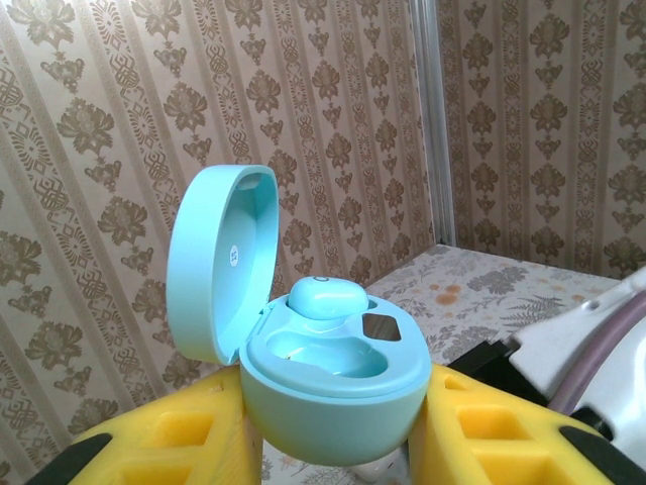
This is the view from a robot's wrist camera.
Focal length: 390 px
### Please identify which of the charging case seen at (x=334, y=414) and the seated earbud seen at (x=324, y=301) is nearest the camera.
The charging case

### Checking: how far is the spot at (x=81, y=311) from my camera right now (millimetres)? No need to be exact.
562mm

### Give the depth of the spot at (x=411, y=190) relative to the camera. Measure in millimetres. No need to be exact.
963mm

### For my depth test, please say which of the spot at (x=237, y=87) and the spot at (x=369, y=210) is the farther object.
The spot at (x=369, y=210)

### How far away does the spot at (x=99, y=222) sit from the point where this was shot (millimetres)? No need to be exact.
558mm

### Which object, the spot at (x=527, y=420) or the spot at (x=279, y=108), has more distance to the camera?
The spot at (x=279, y=108)

